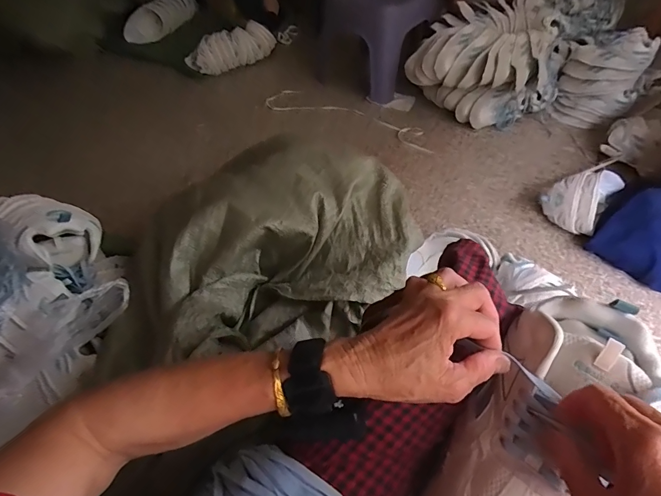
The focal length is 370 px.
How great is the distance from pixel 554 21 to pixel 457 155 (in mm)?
531

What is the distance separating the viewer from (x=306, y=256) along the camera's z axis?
730 mm

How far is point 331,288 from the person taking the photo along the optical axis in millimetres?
683

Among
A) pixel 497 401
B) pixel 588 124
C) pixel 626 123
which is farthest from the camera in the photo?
pixel 588 124

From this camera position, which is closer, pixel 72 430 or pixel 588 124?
pixel 72 430

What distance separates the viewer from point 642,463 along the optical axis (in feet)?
0.652

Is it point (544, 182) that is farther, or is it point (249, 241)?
point (544, 182)

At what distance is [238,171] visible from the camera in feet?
2.606

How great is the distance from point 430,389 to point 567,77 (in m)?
1.438

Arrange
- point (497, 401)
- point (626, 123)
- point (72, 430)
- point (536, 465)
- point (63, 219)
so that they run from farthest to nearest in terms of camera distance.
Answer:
point (626, 123), point (63, 219), point (497, 401), point (536, 465), point (72, 430)

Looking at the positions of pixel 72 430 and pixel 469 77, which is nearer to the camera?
pixel 72 430

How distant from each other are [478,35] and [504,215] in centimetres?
60.4

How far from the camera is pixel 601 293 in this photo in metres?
0.880

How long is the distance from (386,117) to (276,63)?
80.0 centimetres

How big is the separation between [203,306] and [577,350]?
51.7 cm

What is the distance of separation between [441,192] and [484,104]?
16.01 inches

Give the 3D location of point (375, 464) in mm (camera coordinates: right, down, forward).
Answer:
(39, 188, 320)

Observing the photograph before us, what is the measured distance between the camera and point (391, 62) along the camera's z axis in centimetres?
137.5

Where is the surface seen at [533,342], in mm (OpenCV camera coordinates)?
(172, 80, 312)

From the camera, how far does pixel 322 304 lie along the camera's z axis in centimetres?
67.2

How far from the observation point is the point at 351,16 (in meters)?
1.432

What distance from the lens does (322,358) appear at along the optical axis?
0.280m

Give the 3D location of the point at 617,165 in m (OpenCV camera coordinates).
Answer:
(0.861, -0.246, 1.104)
